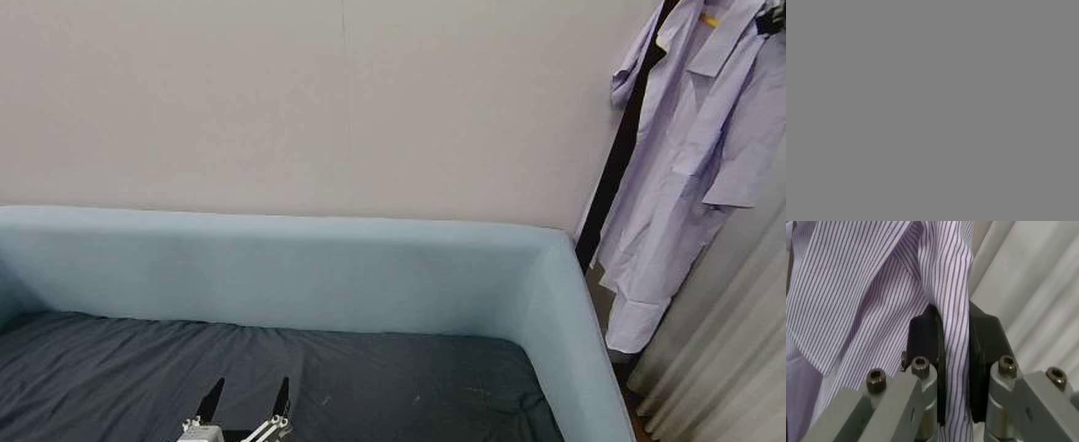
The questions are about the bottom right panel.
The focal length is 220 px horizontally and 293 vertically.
- What's the camera's distance to the surface at x=939, y=312 (centimetres)? Just the number.
= 11.5
- What's the camera's distance to the surface at x=938, y=297 (centimetres)? Just the number.
= 11.5
- What's the camera's distance to the surface at x=936, y=298 (centimetres)? Just the number.
= 11.6
- What's the camera's distance to the surface at x=957, y=271 (centimetres)? Just the number.
= 11.2
- What's the camera's distance to the surface at x=943, y=264 (centimetres)? Just the number.
= 11.4
- What's the camera's distance to the surface at x=943, y=236 (centimetres)? Just the number.
= 11.5
- Using depth, how far is the surface at x=943, y=264 from the surface at x=939, y=312 (centimetres)? Just the number.
= 1.8
